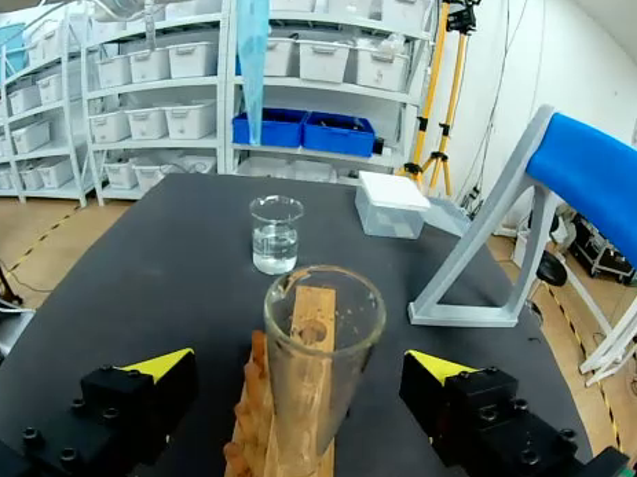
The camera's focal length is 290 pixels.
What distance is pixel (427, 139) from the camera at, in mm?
2116 mm from the camera.
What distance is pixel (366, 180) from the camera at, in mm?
501 mm from the camera.
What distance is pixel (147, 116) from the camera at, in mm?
1574 mm from the camera.
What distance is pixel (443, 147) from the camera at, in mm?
1751 mm from the camera.
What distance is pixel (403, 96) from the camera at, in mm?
1491 mm from the camera.
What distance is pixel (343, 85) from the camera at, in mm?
1464 mm from the camera.
